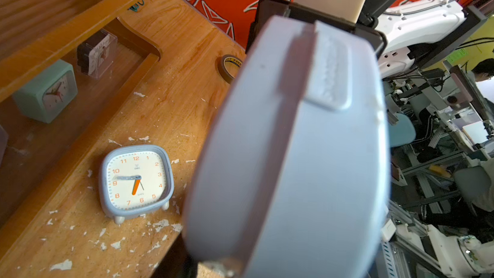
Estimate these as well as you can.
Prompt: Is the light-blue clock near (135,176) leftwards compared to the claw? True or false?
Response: True.

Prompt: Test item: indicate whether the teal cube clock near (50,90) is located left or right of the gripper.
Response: Left.

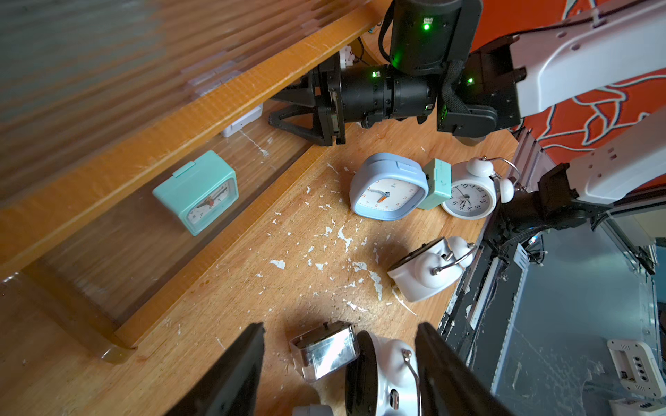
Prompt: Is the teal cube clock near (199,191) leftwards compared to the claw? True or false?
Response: True.

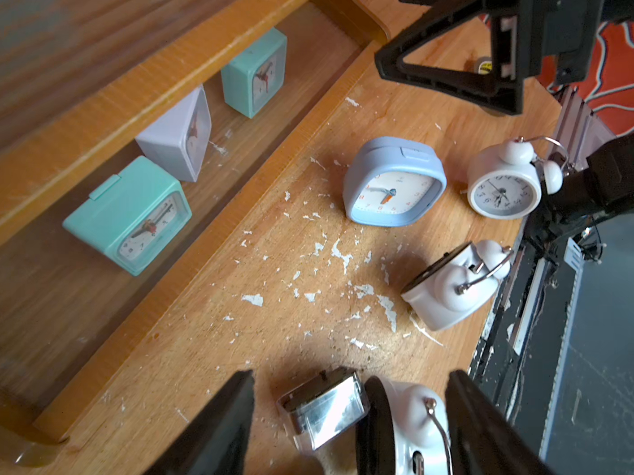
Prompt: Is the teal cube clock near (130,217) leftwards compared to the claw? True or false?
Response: True.

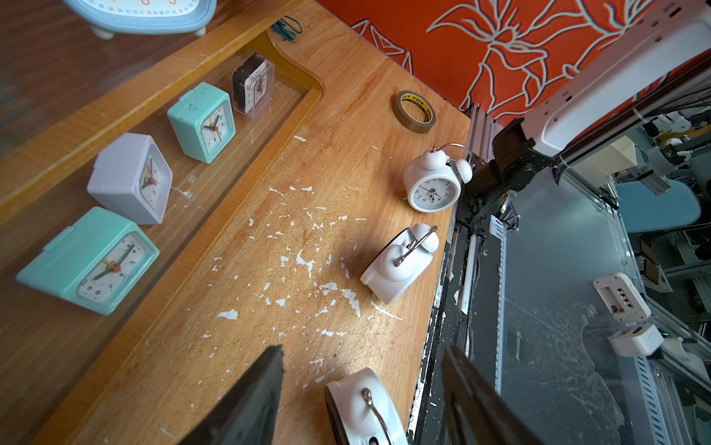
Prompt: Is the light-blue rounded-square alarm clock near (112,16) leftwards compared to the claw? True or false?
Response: True.

